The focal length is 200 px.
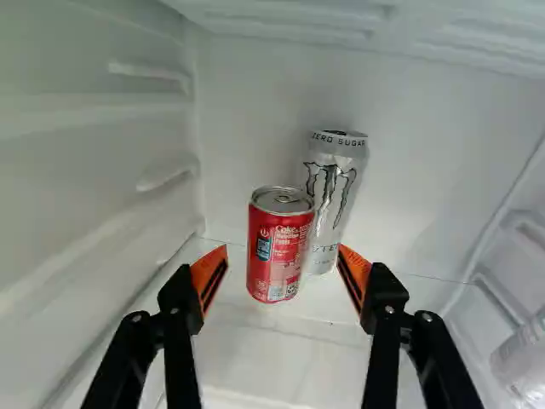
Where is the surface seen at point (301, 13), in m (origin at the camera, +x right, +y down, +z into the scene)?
(0.013, -0.123, 0.122)

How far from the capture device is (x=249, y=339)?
0.319 meters

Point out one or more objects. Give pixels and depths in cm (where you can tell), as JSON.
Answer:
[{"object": "small red can", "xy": [280, 244]}, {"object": "taller silver can", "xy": [340, 200], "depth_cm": 18.3}, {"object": "shelf", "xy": [281, 342], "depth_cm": 32.3}]

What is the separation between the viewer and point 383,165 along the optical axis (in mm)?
223

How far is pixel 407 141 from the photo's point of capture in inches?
8.25

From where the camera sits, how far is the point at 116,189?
15.0 cm

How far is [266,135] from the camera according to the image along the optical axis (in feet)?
0.734

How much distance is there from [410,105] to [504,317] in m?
0.252

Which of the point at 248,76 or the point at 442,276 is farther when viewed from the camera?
the point at 442,276

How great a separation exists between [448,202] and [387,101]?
0.136 meters

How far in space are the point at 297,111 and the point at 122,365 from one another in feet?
0.753

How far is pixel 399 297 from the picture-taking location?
119 mm

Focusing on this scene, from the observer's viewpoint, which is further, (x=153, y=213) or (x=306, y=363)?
(x=306, y=363)

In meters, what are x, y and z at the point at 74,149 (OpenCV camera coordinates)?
(-0.121, -0.037, 0.116)

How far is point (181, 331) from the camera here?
105 mm

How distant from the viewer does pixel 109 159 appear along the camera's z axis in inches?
5.49

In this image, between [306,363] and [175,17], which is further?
[306,363]

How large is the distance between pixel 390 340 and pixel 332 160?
0.410 ft
